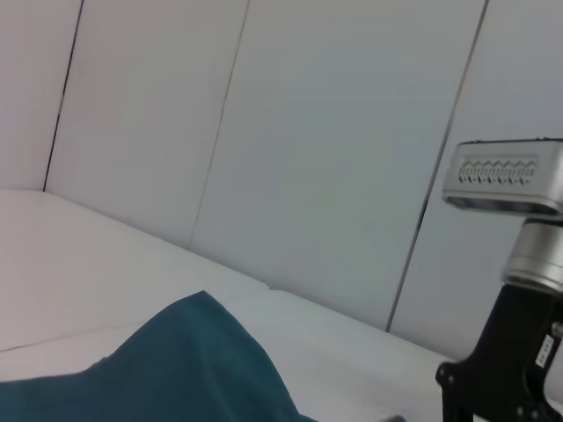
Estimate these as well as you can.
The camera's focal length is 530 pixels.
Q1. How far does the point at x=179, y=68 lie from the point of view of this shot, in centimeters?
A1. 97.9 centimeters

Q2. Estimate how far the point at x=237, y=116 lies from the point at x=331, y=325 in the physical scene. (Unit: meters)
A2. 0.395 meters

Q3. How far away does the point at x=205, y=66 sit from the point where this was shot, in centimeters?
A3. 95.1 centimeters

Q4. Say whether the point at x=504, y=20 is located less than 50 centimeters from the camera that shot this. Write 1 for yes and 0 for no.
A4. 0

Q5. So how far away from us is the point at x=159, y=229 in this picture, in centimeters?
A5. 100.3 centimeters

